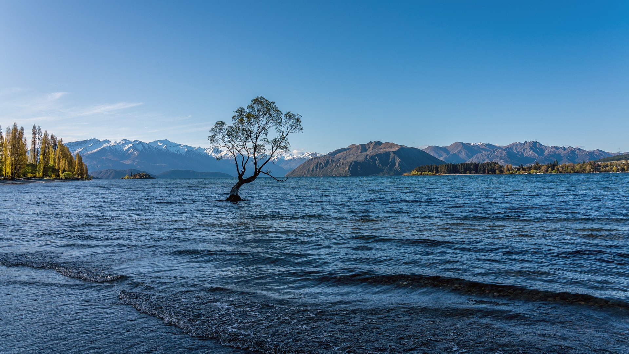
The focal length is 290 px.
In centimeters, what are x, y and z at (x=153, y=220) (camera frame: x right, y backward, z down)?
(-1580, -2884, 423)

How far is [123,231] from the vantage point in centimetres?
2220

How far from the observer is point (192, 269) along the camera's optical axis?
1248 cm

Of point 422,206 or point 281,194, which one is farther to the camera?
point 281,194

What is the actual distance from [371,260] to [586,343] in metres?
7.95

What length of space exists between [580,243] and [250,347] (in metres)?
20.3

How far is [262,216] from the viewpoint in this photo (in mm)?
31938

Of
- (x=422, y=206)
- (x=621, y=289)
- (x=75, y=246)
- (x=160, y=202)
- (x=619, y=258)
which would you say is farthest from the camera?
(x=160, y=202)

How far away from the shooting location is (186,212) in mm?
35594

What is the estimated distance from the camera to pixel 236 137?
5278cm

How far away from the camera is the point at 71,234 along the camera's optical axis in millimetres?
21047

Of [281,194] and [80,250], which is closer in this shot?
[80,250]

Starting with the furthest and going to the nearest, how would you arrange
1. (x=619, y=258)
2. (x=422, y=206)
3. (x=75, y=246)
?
(x=422, y=206) > (x=75, y=246) > (x=619, y=258)

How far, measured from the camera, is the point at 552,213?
3002 centimetres

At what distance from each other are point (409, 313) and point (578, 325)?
422 cm

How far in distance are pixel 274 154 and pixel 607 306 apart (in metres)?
50.6

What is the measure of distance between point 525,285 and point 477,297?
2.39m

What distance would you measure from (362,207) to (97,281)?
101 feet

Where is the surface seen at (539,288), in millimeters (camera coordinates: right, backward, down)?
(7807, -10203, 3883)

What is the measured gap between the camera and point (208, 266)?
1299 centimetres

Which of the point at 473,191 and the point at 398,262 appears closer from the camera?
the point at 398,262

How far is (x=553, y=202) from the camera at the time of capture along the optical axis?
42000mm

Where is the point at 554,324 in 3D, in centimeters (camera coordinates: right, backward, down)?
(630, -772, 386)
